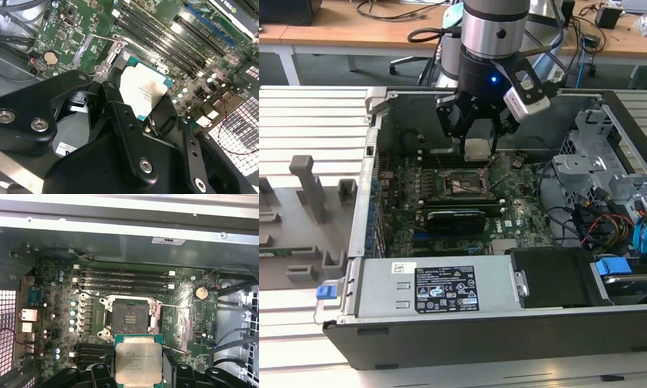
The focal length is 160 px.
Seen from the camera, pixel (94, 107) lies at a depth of 4.3 in.
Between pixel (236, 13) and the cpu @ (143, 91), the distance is 4.6 in.
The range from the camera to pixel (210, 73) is 10.1 in.
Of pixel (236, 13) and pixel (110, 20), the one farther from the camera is pixel (110, 20).
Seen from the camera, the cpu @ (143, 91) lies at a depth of 5.6 in.
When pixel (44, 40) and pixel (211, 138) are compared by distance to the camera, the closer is pixel (211, 138).
